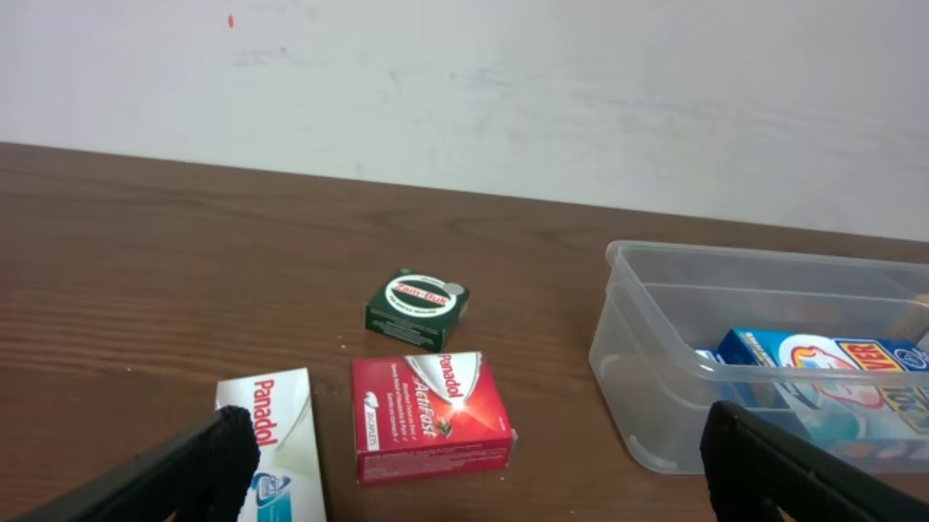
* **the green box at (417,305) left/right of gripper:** left
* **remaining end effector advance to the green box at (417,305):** 24.0 centimeters
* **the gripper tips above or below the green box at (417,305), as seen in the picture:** below
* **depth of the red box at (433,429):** 26.1 centimeters
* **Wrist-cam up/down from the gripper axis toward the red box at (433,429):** down
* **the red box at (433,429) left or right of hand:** left
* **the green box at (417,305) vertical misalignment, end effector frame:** 11.6 centimeters down
